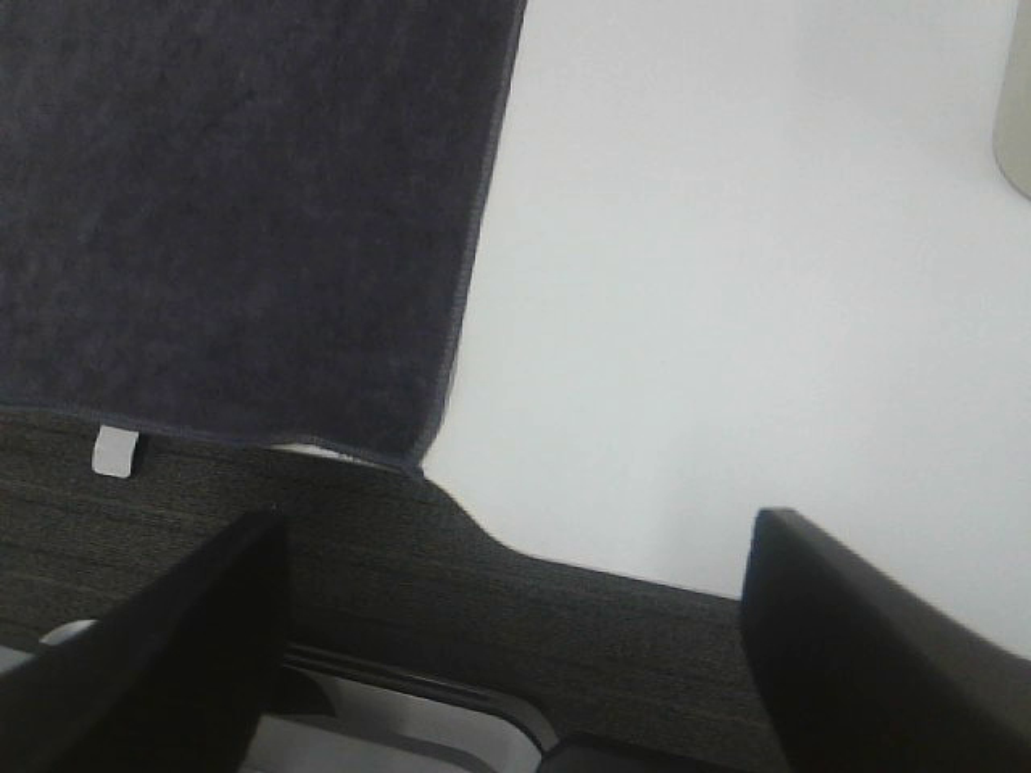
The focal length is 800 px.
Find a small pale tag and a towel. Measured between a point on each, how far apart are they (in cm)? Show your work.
Small pale tag: pixel (113, 451), depth: about 114.3 cm
Towel: pixel (242, 194), depth: about 39.0 cm
Difference across the image: about 48.2 cm
Depth difference = 114.3 - 39.0 = 75.3 cm
Total distance = sqrt(difference across the image^2 + depth difference^2) = sqrt(48.2^2 + 75.3^2) = 89.4 cm
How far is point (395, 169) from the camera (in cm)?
38.3
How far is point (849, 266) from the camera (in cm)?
34.6
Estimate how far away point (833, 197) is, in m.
0.355
